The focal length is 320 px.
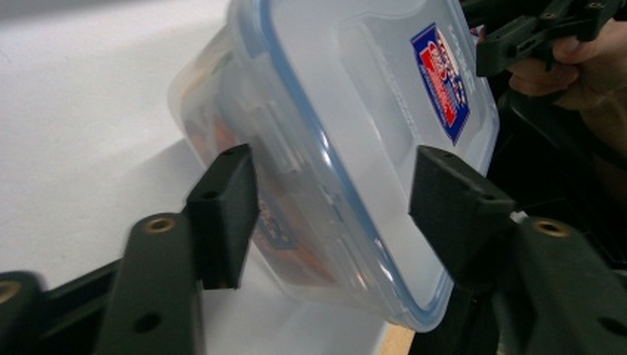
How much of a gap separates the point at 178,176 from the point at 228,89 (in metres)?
0.066

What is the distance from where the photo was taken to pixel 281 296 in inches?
5.81

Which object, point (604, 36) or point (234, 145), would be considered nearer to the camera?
point (234, 145)

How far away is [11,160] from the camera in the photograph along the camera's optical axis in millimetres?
115

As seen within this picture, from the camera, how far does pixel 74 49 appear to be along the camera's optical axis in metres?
0.146

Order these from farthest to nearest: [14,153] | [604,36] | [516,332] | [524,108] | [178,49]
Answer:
[524,108]
[604,36]
[178,49]
[14,153]
[516,332]

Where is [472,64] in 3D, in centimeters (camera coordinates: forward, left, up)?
(22.4, -11.1, 8.0)

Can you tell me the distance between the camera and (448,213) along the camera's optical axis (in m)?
0.088

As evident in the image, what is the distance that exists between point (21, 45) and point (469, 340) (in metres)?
0.355

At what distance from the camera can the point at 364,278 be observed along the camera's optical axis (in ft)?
0.375

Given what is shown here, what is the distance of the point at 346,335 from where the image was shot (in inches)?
6.17

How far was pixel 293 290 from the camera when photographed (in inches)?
5.88

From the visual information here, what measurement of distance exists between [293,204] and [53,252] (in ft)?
0.279

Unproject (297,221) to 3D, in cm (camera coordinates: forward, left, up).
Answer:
(10.7, 0.5, -1.4)

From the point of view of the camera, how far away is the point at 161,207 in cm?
13.6

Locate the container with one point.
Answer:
[348,133]

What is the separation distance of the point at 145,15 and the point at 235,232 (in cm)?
15.9

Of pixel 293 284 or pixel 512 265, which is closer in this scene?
pixel 512 265
